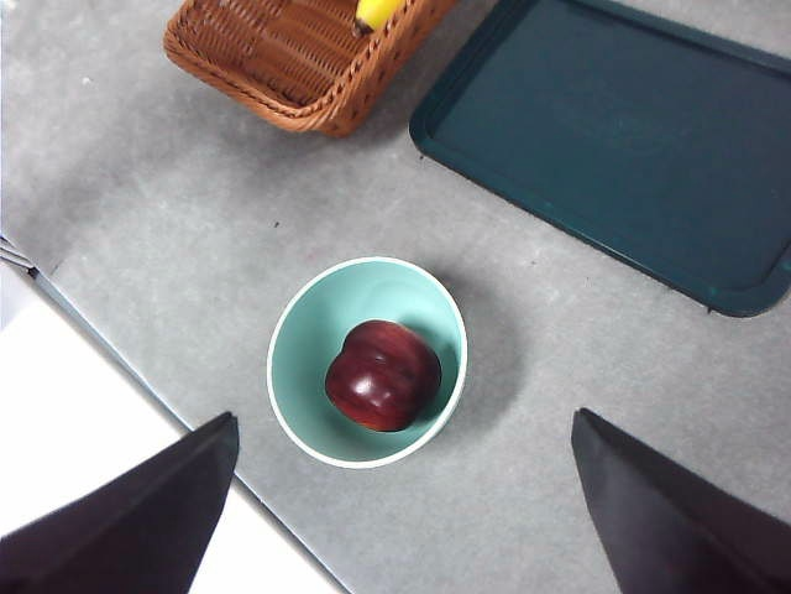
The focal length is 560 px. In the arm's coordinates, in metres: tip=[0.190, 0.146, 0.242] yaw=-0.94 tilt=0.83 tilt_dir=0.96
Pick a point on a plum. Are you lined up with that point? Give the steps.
Plum: at (384, 375)
Where the gripper would land if lowered vertically: (533, 495)
Error right in the picture ≈ -0.068 m
Error up in the picture ≈ 0.058 m
Picture right, in the arm's axes = (cos(yaw), sin(yaw)) = (cos(-0.94), sin(-0.94)) = (0.590, -0.808)
Picture up, in the arm's axes = (-sin(yaw), cos(yaw)) = (0.808, 0.590)
Move = error right · picture right + error up · picture up = -0.068 · (0.590, -0.808) + 0.058 · (0.808, 0.590) = (0.007, 0.089) m
Target = tip + move = (0.190, 0.146) + (0.007, 0.089) = (0.197, 0.235) m
Distance to move = √(0.007² + 0.089²) = 0.089 m
Lined up (within 0.02 m)? 0.089 ≥ 0.02, so no
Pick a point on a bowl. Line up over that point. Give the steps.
Bowl: at (303, 353)
Where the gripper would land if lowered vertically: (533, 495)
Error right in the picture ≈ -0.128 m
Error up in the picture ≈ 0.081 m
Picture right, in the arm's axes = (cos(yaw), sin(yaw)) = (cos(-0.94), sin(-0.94)) = (0.590, -0.808)
Picture up, in the arm's axes = (-sin(yaw), cos(yaw)) = (0.808, 0.590)
Move = error right · picture right + error up · picture up = -0.128 · (0.590, -0.808) + 0.081 · (0.808, 0.590) = (-0.010, 0.151) m
Target = tip + move = (0.190, 0.146) + (-0.010, 0.151) = (0.180, 0.297) m
Distance to move = √((-0.010)² + 0.151²) = 0.151 m
Lined up before the move (within 0.02 m)? 0.151 ≥ 0.02, so no
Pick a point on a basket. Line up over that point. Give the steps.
Basket: at (298, 56)
Where the gripper would land if lowered vertically: (533, 495)
Error right in the picture ≈ -0.163 m
Error up in the picture ≈ 0.345 m
Picture right, in the arm's axes = (cos(yaw), sin(yaw)) = (cos(-0.94), sin(-0.94)) = (0.590, -0.808)
Picture up, in the arm's axes = (-sin(yaw), cos(yaw)) = (0.808, 0.590)
Move = error right · picture right + error up · picture up = -0.163 · (0.590, -0.808) + 0.345 · (0.808, 0.590) = (0.183, 0.335) m
Target = tip + move = (0.190, 0.146) + (0.183, 0.335) = (0.373, 0.481) m
Distance to move = √(0.183² + 0.335²) = 0.382 m
Lined up before the move (within 0.02 m)? 0.382 ≥ 0.02, so no
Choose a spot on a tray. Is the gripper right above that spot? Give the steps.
Tray: at (618, 137)
Where the gripper would land if lowered vertically: (533, 495)
Error right in the picture ≈ 0.073 m
Error up in the picture ≈ 0.219 m
Picture right, in the arm's axes = (cos(yaw), sin(yaw)) = (cos(-0.94), sin(-0.94)) = (0.590, -0.808)
Picture up, in the arm's axes = (-sin(yaw), cos(yaw)) = (0.808, 0.590)
Move = error right · picture right + error up · picture up = 0.073 · (0.590, -0.808) + 0.219 · (0.808, 0.590) = (0.220, 0.070) m
Target = tip + move = (0.190, 0.146) + (0.220, 0.070) = (0.410, 0.216) m
Distance to move = √(0.220² + 0.070²) = 0.231 m
Lined up (within 0.02 m)? 0.231 ≥ 0.02, so no
